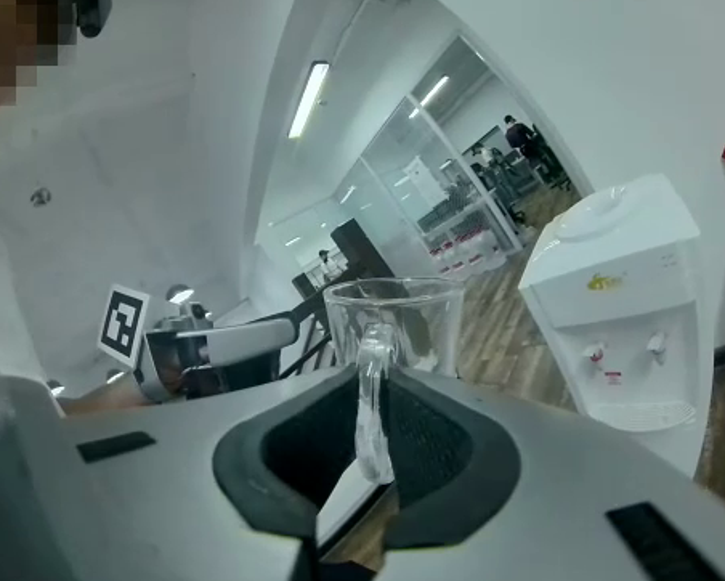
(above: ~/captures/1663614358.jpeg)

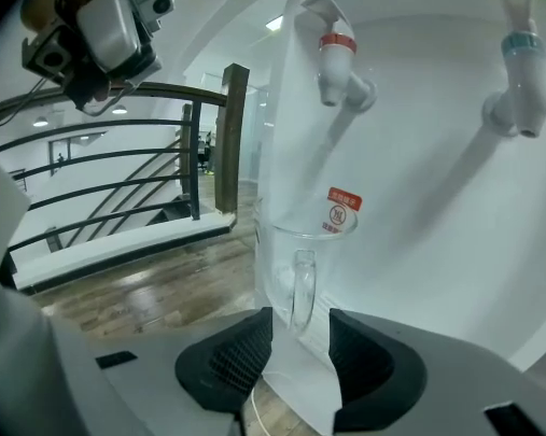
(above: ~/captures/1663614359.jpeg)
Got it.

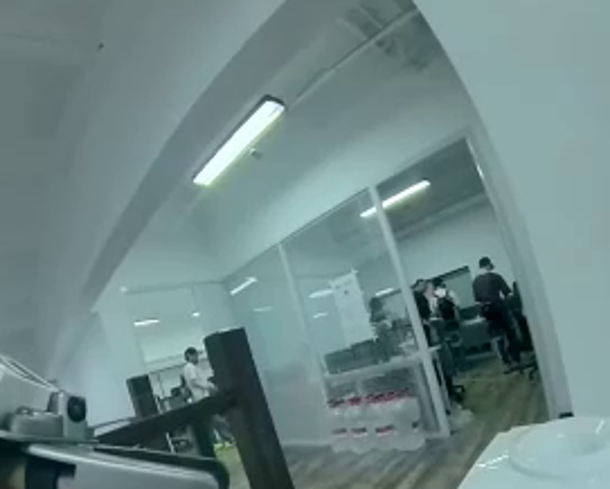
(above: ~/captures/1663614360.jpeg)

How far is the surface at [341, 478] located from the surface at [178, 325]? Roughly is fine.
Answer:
About 9 feet.
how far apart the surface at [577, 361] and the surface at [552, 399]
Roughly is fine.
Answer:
It's about 6 feet.
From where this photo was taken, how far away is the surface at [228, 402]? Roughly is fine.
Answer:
That's 4 feet.
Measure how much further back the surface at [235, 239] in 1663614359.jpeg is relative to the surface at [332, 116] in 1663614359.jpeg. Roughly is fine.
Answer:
The gap is 3 feet.
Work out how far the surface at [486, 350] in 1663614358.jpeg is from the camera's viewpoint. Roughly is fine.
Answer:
Close to 5 feet.
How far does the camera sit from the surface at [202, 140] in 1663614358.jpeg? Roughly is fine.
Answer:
Somewhere near 7 feet.
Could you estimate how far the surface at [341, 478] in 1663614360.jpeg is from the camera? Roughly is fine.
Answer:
The surface at [341, 478] in 1663614360.jpeg sits about 7 feet away.
